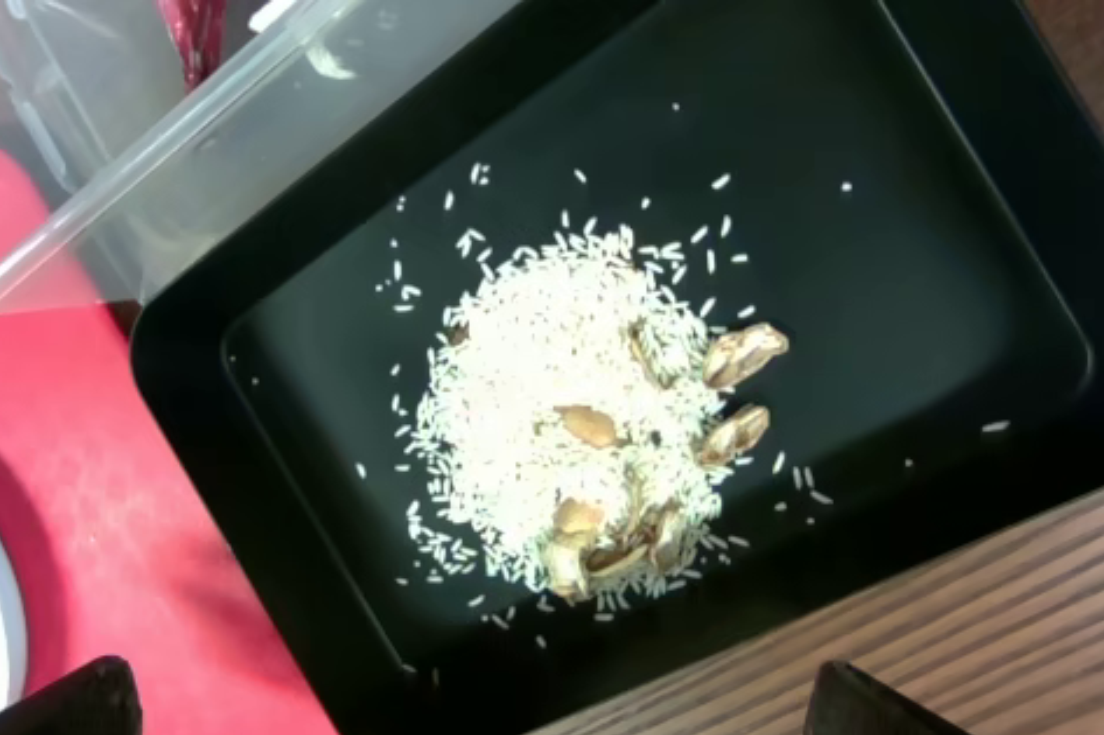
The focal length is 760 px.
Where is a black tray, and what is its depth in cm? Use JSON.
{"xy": [979, 292], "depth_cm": 21.8}
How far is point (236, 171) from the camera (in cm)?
21.8
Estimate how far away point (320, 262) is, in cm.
27.5
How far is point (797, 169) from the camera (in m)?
0.226
